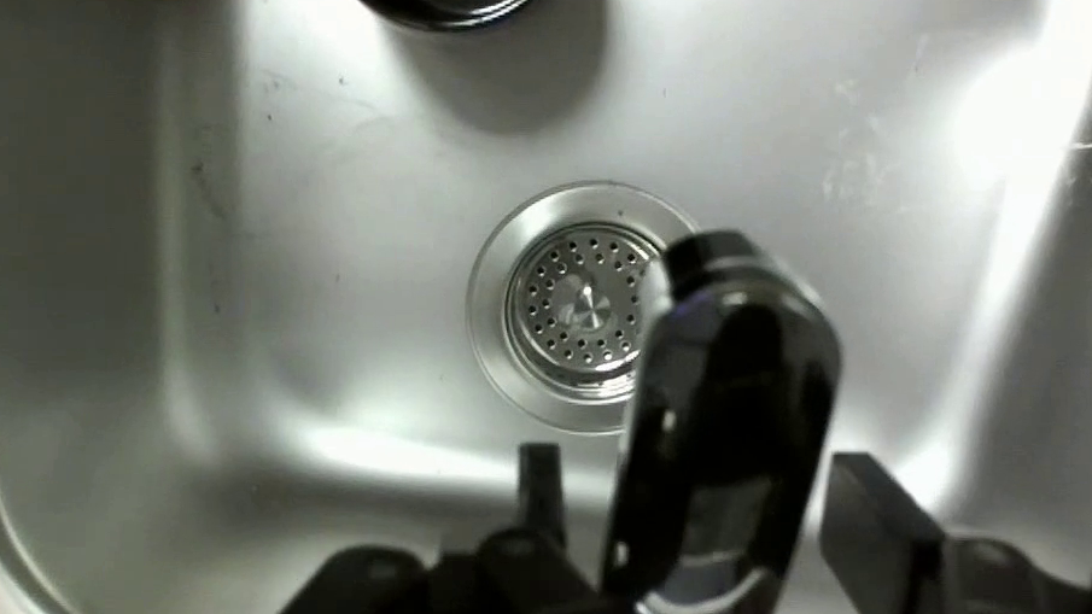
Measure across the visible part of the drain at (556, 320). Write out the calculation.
Actual size ≈ 11.6 cm
Opposite edges: (525, 408), (607, 183)
Size in the image = √((607 − 525)² + (408 − 183)²) = 239 px
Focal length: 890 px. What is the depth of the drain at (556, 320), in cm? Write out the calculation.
Distance = focal length × actual size / size in the image = 890 × 11.6 / 239 = 43.2 cm
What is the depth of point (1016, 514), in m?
0.433
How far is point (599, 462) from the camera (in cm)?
45.4
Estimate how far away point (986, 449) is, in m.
0.441
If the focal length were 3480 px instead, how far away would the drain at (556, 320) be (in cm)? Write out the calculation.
Distance = focal length × actual size / size in the image = 3480 × 11.6 / 239 = 168.9 cm
